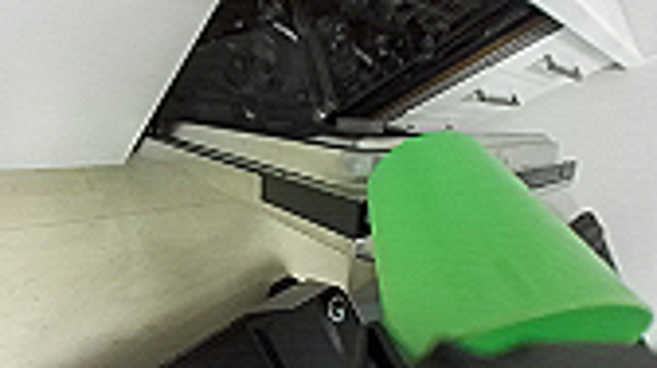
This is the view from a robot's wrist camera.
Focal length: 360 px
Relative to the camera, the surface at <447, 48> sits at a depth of 82.9 cm.
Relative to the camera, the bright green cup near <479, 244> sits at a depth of 14.7 cm.
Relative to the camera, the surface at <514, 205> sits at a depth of 16.2 cm.
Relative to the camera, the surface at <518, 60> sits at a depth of 79.4 cm.
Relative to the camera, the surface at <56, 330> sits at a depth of 74.1 cm.
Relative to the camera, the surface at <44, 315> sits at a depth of 73.6 cm.
